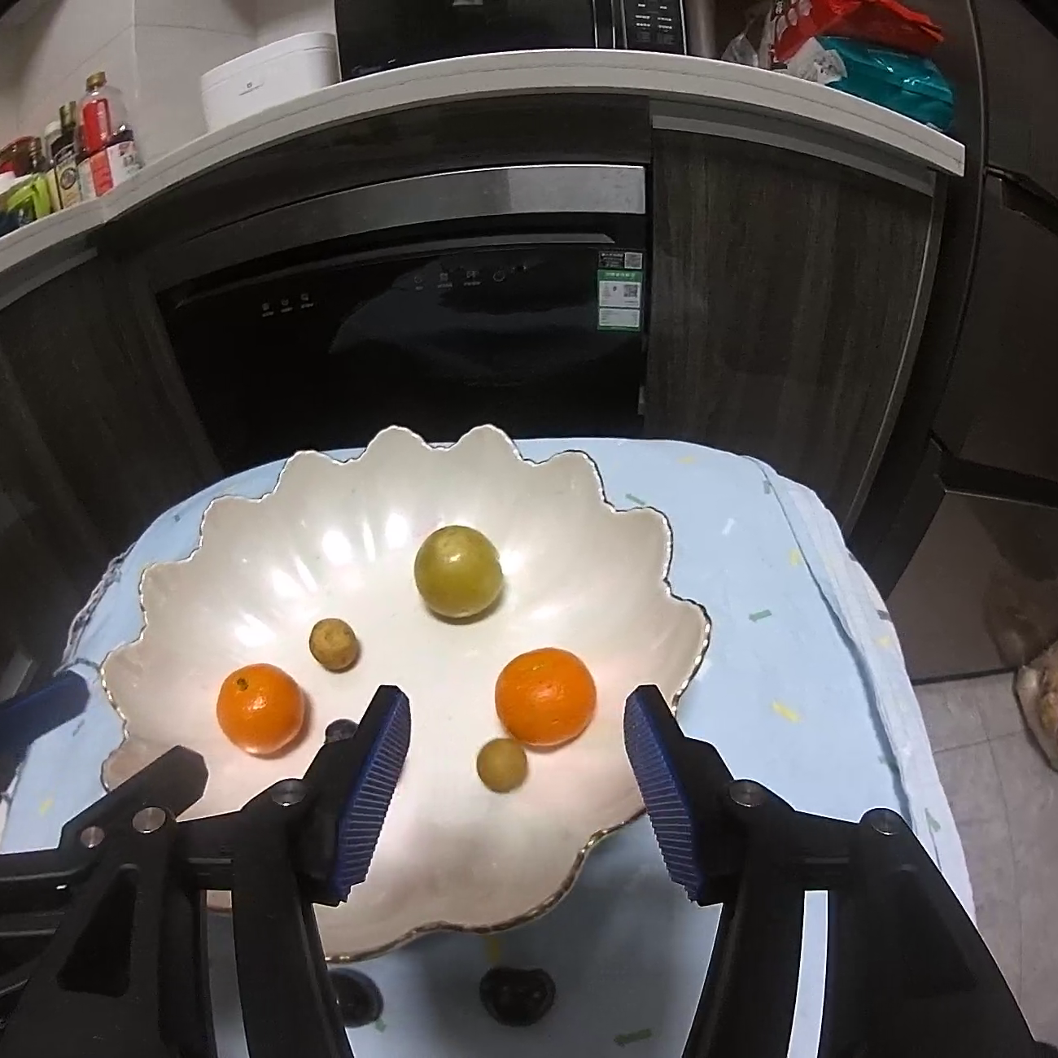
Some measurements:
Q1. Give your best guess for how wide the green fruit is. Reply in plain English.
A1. 1.8in, roughly.

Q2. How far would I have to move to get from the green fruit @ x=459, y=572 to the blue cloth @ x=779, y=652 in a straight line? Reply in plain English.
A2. roughly 6.9in

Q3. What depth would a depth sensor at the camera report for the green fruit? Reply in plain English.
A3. Roughly 9.8in.

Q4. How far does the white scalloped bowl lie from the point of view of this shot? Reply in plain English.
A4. Roughly 11.0in.

